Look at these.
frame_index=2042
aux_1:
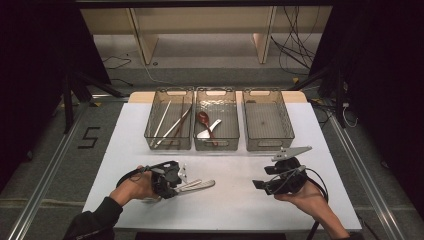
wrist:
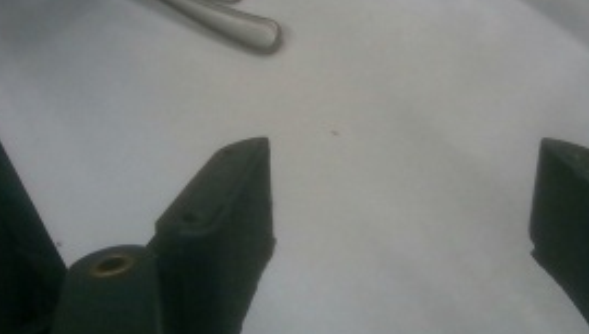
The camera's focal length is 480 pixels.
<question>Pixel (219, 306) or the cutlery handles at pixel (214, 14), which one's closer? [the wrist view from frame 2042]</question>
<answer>pixel (219, 306)</answer>
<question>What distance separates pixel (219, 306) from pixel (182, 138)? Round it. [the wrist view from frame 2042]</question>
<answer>about 17 cm</answer>
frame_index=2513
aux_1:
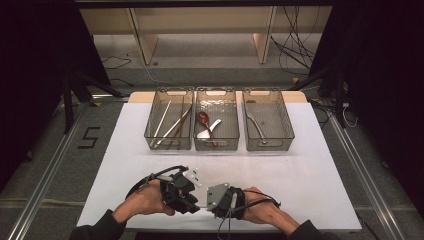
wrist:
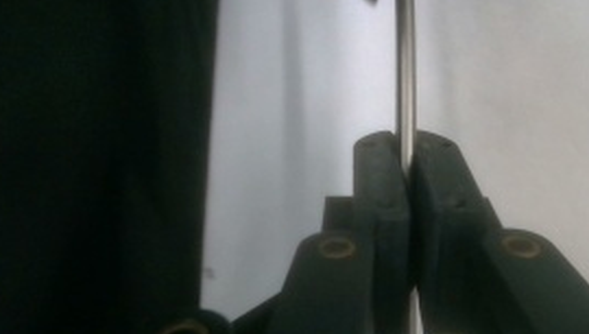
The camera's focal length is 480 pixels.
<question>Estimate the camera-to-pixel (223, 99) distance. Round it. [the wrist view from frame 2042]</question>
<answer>about 24 cm</answer>
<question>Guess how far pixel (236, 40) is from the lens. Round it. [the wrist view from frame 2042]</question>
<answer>about 25 cm</answer>
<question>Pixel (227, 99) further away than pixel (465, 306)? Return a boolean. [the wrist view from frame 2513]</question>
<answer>true</answer>
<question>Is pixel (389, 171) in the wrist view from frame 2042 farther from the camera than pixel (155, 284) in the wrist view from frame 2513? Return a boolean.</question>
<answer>true</answer>
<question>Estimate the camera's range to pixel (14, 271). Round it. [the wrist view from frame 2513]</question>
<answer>about 16 cm</answer>
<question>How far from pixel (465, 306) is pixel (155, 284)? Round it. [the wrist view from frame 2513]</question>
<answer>about 11 cm</answer>
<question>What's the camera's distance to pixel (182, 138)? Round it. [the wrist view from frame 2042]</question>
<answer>about 24 cm</answer>
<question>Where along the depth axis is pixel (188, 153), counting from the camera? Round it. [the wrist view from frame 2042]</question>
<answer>about 23 cm</answer>
